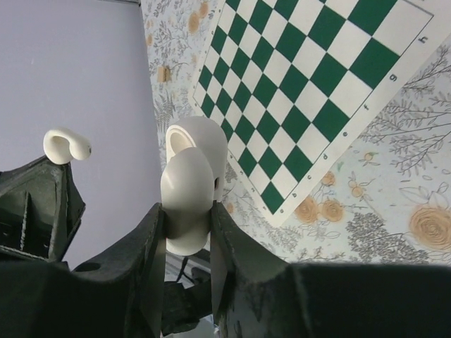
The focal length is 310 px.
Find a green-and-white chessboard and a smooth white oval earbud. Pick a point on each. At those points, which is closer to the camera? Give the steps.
Green-and-white chessboard: at (308, 61), depth: about 37.2 cm
Smooth white oval earbud: at (67, 146), depth: about 17.0 cm
Comparison: 17.0 < 37.2
Closer: smooth white oval earbud
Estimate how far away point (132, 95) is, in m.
0.88
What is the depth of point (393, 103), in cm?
29.5
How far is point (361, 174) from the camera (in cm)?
33.2
